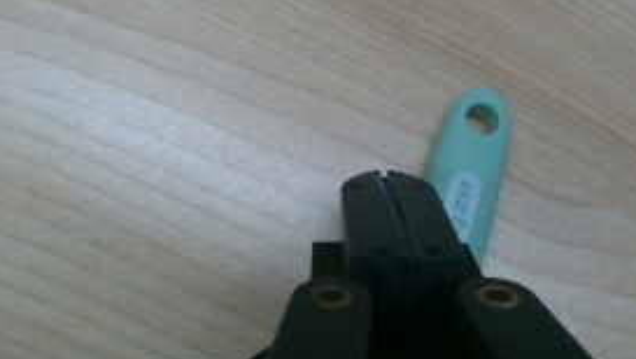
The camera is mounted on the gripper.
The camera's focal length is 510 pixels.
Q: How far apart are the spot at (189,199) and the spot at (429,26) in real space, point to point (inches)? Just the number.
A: 2.9
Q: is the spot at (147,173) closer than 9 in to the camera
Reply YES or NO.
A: YES
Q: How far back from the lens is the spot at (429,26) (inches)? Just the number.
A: 5.0
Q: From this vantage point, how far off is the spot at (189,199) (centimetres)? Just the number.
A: 11.7
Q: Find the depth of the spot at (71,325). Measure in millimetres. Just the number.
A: 111
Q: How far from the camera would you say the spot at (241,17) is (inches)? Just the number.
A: 5.0
